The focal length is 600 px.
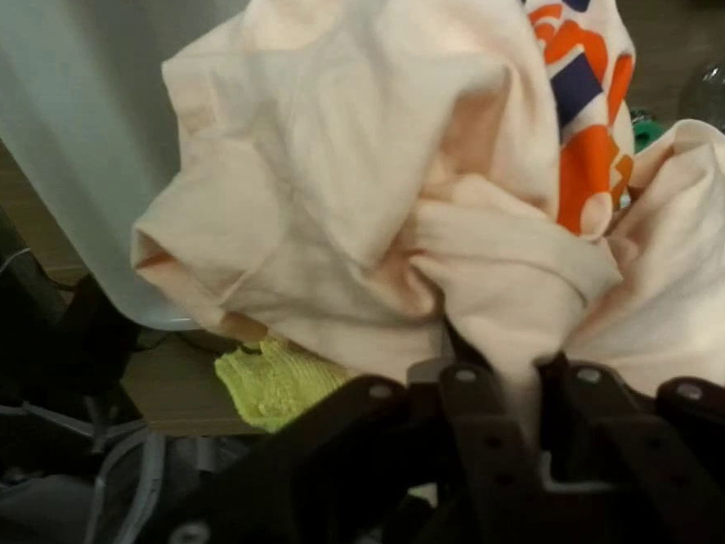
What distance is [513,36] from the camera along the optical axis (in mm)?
143

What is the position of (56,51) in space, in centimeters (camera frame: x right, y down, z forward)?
(-18.3, -13.2, 36.6)

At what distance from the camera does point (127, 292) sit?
0.46 meters

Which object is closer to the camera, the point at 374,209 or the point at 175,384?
the point at 374,209

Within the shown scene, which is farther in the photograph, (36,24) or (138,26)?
(138,26)

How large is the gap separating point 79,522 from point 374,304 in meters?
2.42

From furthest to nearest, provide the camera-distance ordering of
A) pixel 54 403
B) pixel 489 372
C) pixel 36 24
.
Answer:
pixel 54 403 > pixel 36 24 > pixel 489 372

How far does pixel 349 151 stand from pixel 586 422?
0.08m

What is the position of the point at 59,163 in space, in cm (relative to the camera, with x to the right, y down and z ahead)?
(-18.8, -6.8, 38.0)

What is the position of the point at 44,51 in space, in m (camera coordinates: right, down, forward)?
(-0.187, -0.130, 0.360)

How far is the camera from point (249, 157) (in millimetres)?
161

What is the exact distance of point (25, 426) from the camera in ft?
8.73

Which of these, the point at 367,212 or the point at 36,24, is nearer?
the point at 367,212

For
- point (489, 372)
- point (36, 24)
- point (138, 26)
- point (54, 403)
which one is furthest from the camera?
point (54, 403)

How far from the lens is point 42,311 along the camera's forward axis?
2243 millimetres

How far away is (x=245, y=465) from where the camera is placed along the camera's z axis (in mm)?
99

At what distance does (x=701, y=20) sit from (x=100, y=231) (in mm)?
631

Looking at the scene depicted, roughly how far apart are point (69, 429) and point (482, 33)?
2.92 m

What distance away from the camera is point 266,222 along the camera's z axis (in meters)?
0.16

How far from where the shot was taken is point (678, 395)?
11.7 centimetres

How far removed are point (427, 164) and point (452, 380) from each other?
51mm

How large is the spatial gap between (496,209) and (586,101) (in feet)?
0.16

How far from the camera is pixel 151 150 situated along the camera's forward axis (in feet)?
1.47
